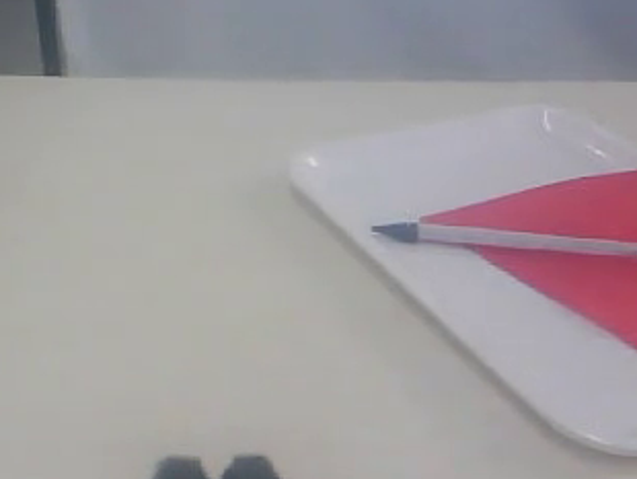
Prompt: the camera and the spot at (416, 288) more than 200 mm apart?
A: Yes B: No
Response: A

Prompt: What's the spatial distance between the spot at (520, 379) and the spot at (416, 288)?
A: 119 mm B: 69 mm
Response: B

Prompt: How far does the camera sit from the spot at (181, 136)?
A: 3926 mm B: 2100 mm C: 601 mm D: 1123 mm
Response: C

Prompt: the depth at the spot at (520, 379)?
A: 416 mm B: 1847 mm C: 684 mm D: 1124 mm
Response: A

Prompt: Which object, the spot at (40, 385) or the spot at (358, 243), has more distance to the camera?
A: the spot at (358, 243) B: the spot at (40, 385)
Response: A

